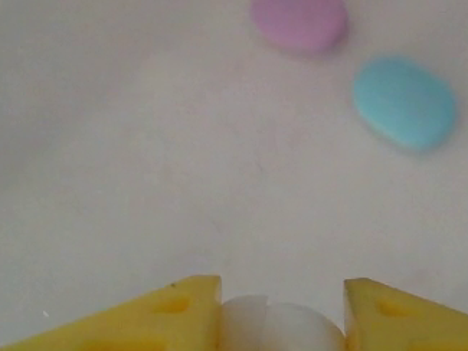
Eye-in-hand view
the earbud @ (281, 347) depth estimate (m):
0.086
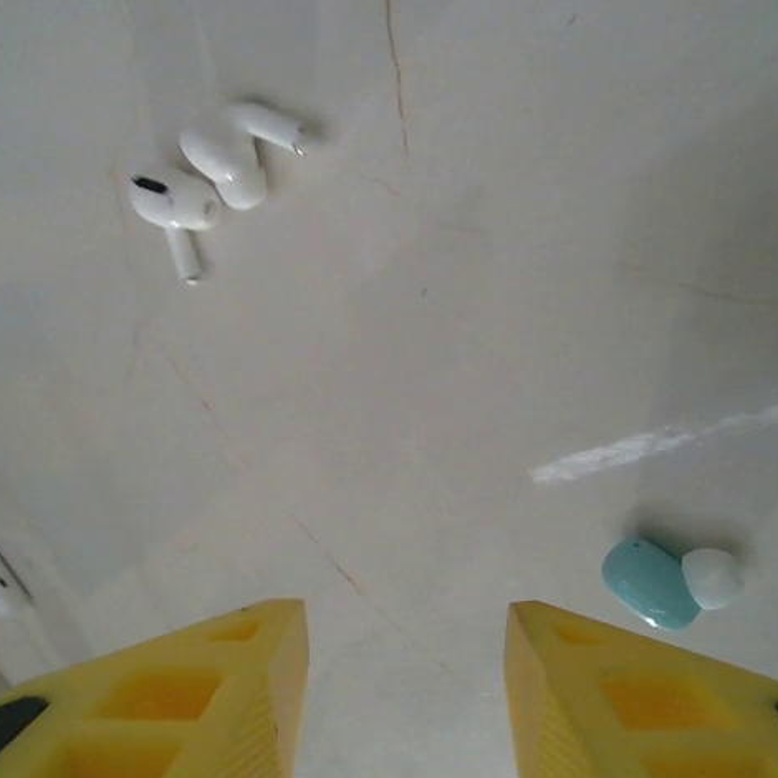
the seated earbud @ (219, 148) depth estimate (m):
0.145
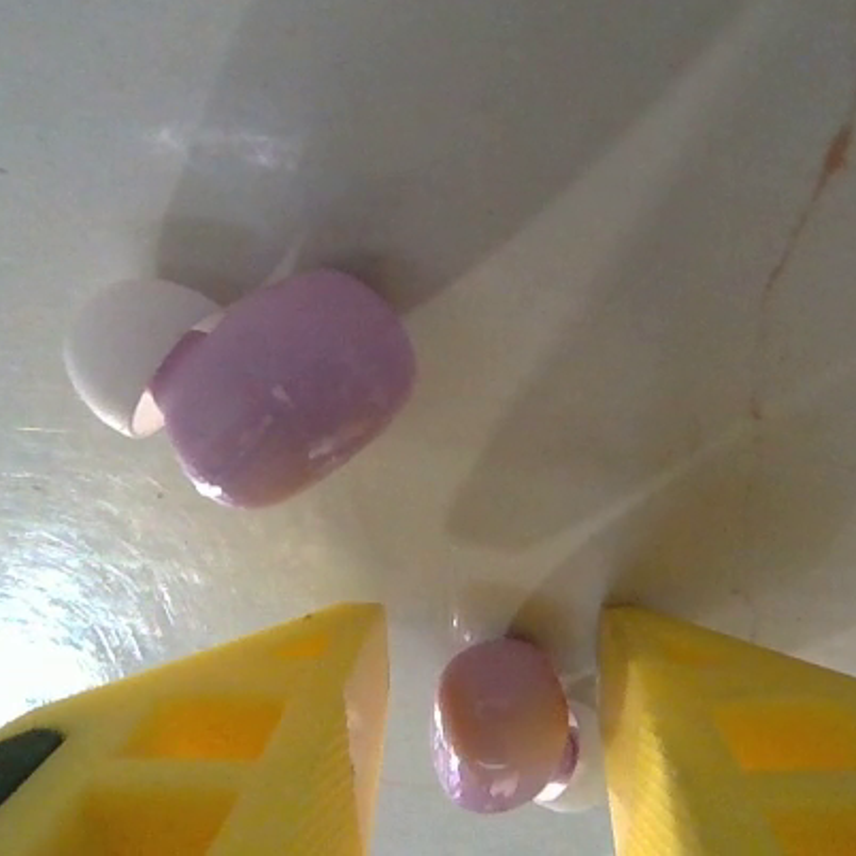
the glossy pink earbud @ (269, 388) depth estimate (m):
0.059
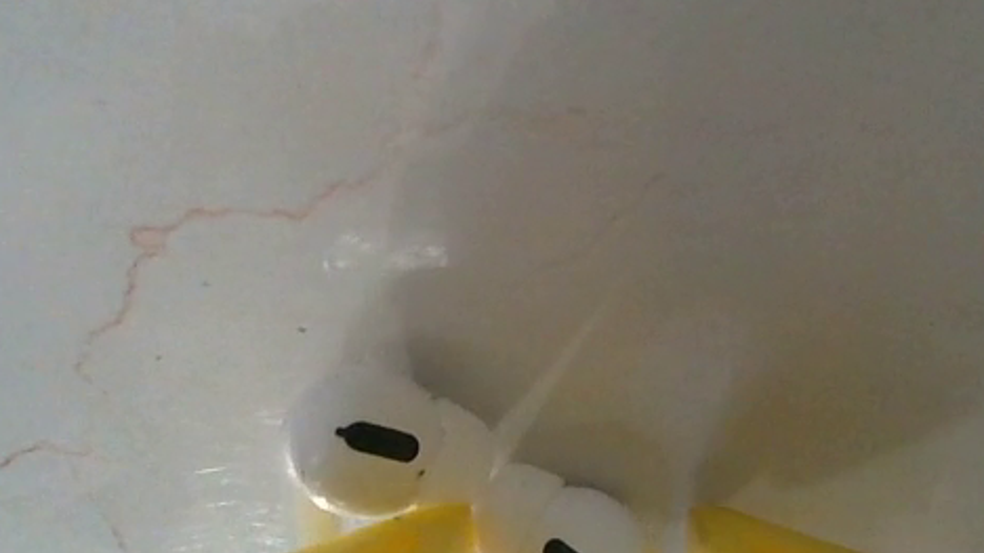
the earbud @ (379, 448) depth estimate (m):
0.083
